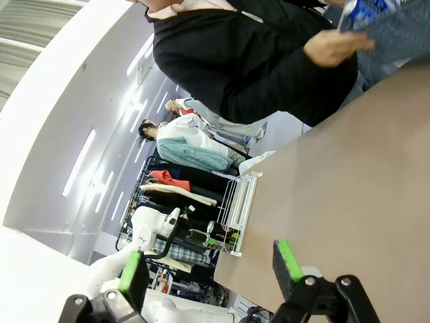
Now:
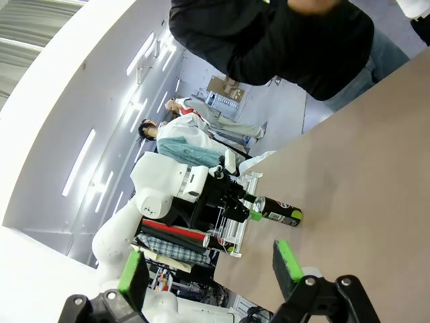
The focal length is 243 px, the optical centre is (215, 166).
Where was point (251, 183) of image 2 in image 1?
[251, 182]
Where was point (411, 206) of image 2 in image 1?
[410, 205]
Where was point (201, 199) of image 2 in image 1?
moved
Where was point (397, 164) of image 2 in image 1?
[396, 164]
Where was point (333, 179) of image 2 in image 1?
[332, 179]
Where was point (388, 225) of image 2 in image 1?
[387, 224]
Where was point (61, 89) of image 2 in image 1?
[61, 89]
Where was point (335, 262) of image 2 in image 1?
[334, 261]
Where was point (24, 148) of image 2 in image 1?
[24, 148]
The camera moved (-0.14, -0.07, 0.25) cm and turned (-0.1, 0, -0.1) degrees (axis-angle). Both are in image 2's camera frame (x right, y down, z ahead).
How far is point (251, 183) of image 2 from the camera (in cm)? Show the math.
In image 1: (251, 182)
Lens distortion: small
Corrected for the turn = (251, 182) rotated by (0.1, 0, 0.1) degrees = (251, 182)
Parallax in y = 182 - 183 = -1 px, too small to triangulate
Estimated depth: about 103.7 cm
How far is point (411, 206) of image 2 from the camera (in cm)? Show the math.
In image 1: (410, 205)
Lens distortion: too large to triangulate
Estimated depth: about 32.3 cm
